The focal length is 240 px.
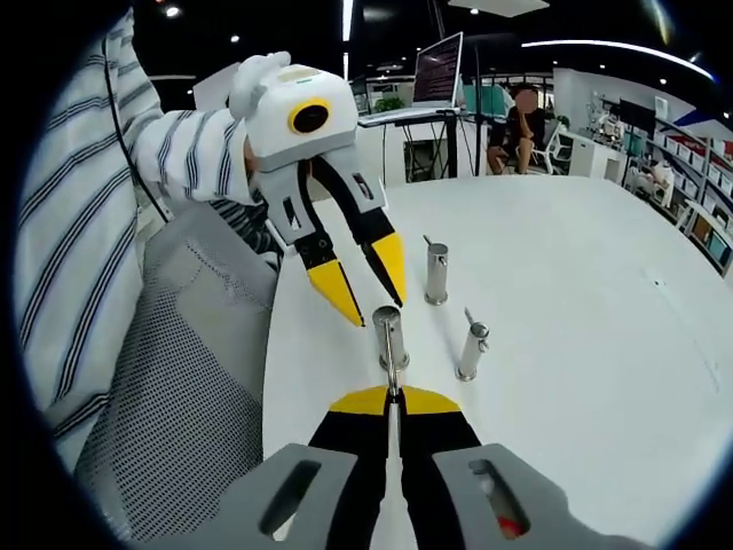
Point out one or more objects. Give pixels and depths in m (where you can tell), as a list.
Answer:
- mesh chair [183,377]
- person [520,120]: 1.677 m
- held cotter pin [392,372]
- bare pin [389,334]

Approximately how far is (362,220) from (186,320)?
0.653ft

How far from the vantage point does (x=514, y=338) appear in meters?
0.206

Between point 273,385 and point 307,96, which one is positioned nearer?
point 307,96

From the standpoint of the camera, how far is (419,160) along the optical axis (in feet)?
7.292

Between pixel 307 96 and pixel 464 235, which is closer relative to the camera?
pixel 307 96

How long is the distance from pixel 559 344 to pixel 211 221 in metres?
0.427

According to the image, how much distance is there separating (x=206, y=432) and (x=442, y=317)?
0.256 metres

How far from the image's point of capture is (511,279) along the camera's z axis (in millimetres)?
268

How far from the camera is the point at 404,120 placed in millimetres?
544

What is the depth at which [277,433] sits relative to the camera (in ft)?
0.528

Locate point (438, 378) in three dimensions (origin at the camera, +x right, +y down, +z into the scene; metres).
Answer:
(0.047, 0.083, 0.190)

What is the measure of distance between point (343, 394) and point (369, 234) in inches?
5.23

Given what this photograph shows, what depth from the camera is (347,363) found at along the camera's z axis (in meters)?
0.212

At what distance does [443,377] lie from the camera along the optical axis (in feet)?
0.624

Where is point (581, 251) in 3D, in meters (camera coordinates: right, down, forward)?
(0.319, -0.047, 0.292)

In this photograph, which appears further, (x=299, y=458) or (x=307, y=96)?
(x=307, y=96)

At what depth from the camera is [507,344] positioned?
204 millimetres
